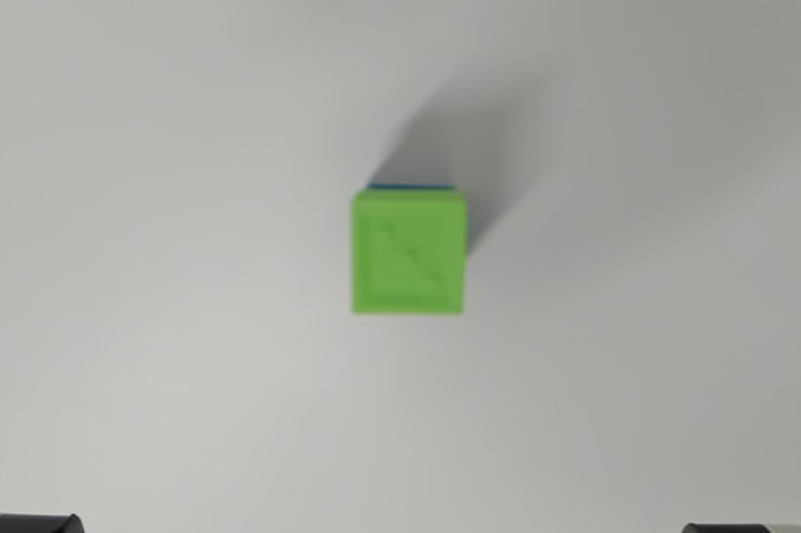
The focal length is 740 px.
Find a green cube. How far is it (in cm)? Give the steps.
Position in the image: (410, 230)
Opposite edges: (354, 250), (466, 250)
Apparent size = 466 - 354 = 112 px
Physical size: about 5.3 cm
Depth = focal length * physical size / apparent size = 740 * 5.3 / 112 = 35.0 cm
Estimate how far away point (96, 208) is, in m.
0.451
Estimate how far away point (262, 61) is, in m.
0.425
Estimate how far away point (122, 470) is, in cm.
50.2
